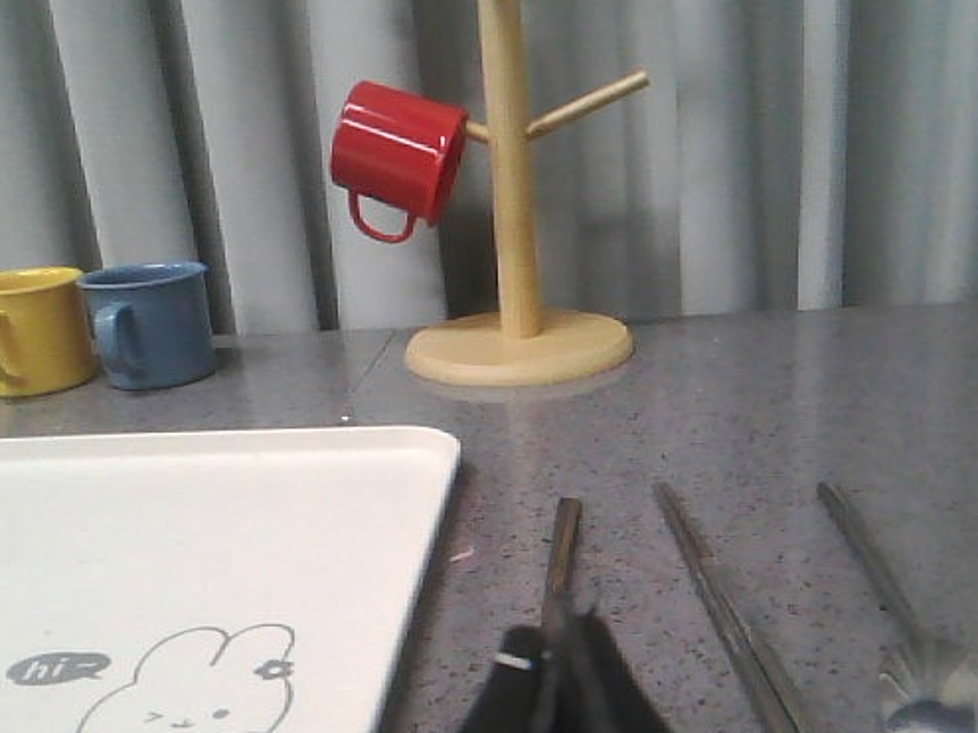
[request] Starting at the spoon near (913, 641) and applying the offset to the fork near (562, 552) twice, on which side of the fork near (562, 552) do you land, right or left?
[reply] left
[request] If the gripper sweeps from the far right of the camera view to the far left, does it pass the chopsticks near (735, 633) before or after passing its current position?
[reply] before
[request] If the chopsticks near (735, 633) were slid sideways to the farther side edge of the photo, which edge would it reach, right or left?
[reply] left
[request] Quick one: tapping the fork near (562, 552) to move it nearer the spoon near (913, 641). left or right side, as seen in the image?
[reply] left
